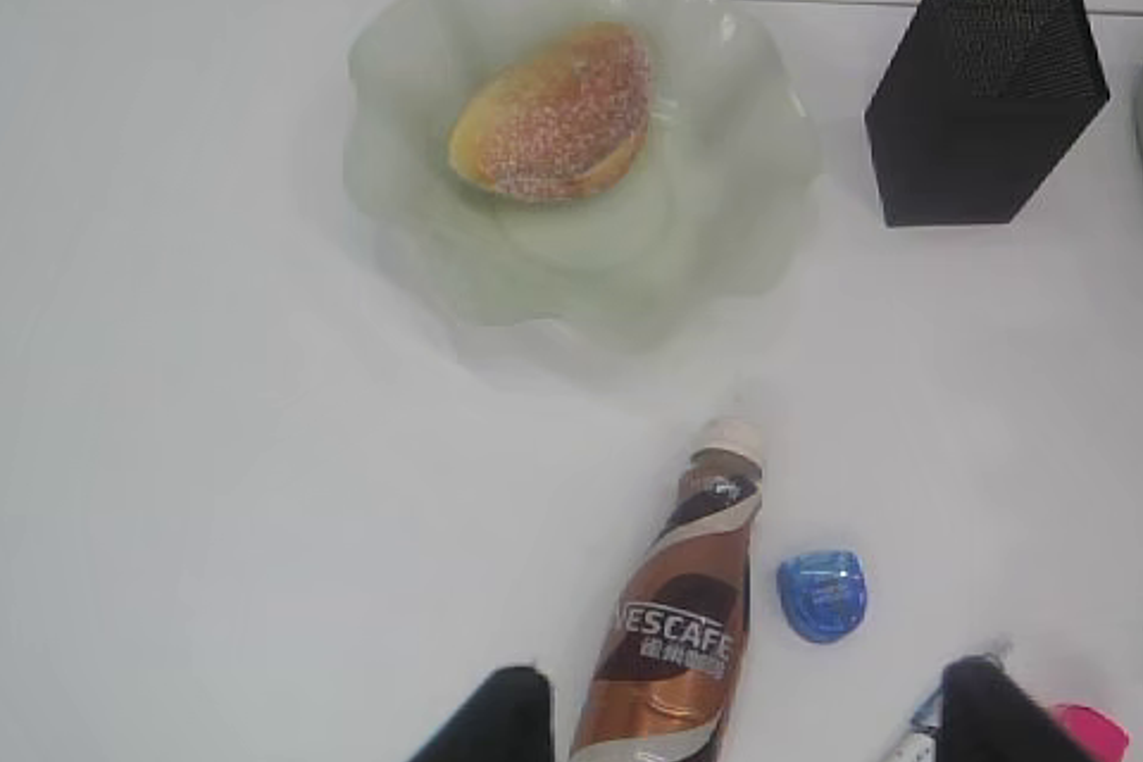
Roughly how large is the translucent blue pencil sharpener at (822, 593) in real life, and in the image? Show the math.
True size ≈ 4.0 cm
Edges: (815, 554), (833, 642)
Size in pixels = √((833 - 815)² + (642 - 554)²) = 90 px
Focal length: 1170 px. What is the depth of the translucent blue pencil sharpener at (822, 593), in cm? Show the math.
Distance from the camera = focal length · true size / size in pixels = 1170 · 4.0 / 90 = 52.0 cm
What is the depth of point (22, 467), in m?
0.49
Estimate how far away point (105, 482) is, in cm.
49.5
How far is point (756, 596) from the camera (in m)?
0.53
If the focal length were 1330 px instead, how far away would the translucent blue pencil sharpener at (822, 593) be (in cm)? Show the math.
Distance from the camera = focal length · true size / size in pixels = 1330 · 4.0 / 90 = 59.1 cm
